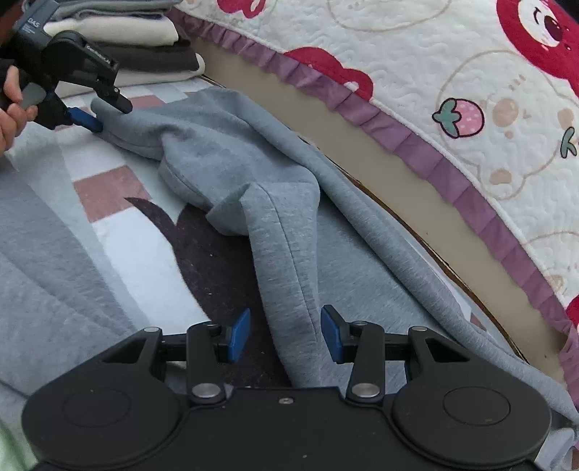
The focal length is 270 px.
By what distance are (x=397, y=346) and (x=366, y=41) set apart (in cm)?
42.5

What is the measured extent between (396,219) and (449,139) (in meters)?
0.153

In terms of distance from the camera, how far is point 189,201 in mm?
213

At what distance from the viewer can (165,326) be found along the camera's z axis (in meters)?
0.151

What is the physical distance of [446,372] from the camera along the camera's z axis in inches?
2.25

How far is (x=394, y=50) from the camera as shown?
28.8 centimetres

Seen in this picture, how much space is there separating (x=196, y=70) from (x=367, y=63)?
1.237 feet

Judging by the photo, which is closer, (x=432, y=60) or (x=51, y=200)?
(x=51, y=200)

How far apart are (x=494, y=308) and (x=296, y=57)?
0.531 m

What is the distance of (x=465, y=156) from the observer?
0.287 m

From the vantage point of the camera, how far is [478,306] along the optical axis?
332mm

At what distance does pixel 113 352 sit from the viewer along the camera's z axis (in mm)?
71

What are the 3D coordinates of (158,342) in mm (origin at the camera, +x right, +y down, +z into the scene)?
(-41, 31, 80)

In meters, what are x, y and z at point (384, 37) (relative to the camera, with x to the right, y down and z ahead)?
(0.156, -0.317, 0.286)

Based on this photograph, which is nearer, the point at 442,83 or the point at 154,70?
the point at 442,83

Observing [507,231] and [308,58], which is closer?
[507,231]

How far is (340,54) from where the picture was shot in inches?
13.35

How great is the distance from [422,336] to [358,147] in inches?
14.55

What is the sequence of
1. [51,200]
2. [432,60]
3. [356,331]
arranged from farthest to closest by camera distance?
1. [432,60]
2. [51,200]
3. [356,331]

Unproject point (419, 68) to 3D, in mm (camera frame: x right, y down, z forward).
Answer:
(197, -256, 278)

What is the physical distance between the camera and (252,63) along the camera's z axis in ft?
1.452

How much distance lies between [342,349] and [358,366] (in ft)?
0.081

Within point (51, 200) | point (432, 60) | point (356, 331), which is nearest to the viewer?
point (356, 331)
